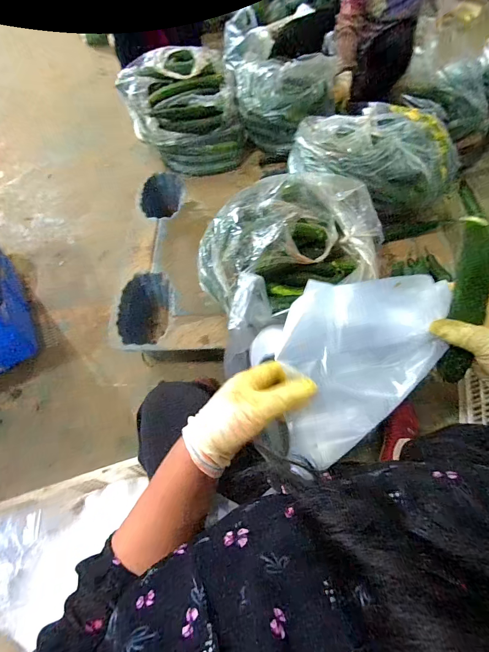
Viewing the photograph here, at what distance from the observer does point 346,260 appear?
2.711 ft

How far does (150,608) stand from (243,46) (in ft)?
7.103

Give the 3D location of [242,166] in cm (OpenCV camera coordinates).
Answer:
(-0.8, -62.4, 122.8)

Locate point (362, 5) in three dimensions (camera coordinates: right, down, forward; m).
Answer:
(0.461, -1.249, 1.223)

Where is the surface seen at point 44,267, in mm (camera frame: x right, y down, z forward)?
(-715, -210, 1123)

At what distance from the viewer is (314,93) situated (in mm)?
1080

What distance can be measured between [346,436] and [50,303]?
1.051 meters

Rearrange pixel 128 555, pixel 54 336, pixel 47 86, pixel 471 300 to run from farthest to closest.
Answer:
pixel 47 86 → pixel 54 336 → pixel 471 300 → pixel 128 555

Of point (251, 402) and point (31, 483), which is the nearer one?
point (251, 402)

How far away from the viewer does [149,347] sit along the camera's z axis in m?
0.811

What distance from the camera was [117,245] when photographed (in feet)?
3.676

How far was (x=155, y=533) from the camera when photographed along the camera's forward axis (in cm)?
28.5

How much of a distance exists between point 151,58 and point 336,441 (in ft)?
4.511

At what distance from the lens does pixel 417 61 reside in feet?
3.946

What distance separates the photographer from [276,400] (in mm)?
290

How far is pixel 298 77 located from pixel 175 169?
50.9cm

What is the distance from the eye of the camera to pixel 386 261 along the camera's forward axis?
940 mm

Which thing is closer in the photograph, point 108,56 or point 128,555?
point 128,555

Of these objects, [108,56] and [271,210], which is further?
[108,56]

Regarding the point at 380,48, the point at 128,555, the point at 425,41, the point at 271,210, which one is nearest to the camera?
the point at 128,555

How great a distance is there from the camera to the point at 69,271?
1.112 m

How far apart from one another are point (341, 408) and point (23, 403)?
36.79 inches

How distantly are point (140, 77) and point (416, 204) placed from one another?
39.10 inches
